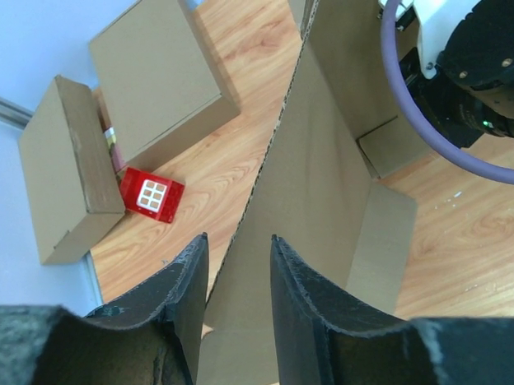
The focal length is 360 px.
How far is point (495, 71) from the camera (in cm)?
17.4
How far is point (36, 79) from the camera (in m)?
0.650
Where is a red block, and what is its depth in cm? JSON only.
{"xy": [152, 192], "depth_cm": 54.7}
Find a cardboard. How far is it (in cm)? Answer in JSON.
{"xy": [320, 205], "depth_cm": 29.1}
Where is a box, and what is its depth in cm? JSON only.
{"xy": [77, 207], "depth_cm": 51.0}
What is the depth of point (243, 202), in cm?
50.6
